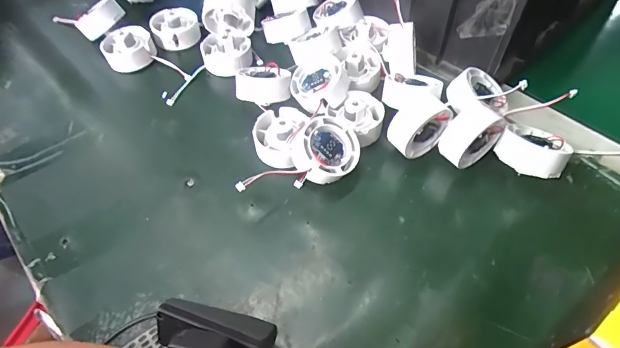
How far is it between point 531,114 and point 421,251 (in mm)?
192

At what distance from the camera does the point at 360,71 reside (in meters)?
0.42

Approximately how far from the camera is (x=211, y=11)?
427 mm

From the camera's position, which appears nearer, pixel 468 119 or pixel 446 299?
pixel 446 299

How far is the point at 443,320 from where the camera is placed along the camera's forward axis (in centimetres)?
27.9

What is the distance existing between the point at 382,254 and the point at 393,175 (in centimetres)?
8.6

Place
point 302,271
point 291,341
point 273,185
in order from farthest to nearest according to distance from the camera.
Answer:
point 273,185, point 302,271, point 291,341

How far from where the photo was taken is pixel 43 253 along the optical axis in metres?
0.33

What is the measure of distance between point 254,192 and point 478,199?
191 millimetres

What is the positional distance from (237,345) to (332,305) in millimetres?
83

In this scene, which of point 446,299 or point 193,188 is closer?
point 446,299

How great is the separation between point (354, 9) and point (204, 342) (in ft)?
1.23

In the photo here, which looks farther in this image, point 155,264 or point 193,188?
point 193,188

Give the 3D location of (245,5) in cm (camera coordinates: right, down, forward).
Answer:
(-6.7, -17.6, 42.0)

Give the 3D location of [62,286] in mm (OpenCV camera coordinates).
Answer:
(-191, 87, 312)

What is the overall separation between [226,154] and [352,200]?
0.410ft

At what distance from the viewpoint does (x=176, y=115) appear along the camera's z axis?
42.4cm

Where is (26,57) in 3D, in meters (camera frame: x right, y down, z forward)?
(-0.371, -0.153, 0.529)

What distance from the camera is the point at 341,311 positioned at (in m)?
0.29

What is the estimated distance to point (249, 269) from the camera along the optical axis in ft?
1.04

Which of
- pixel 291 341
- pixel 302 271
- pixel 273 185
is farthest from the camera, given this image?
pixel 273 185

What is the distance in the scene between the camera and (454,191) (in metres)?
0.35

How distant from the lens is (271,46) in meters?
0.48
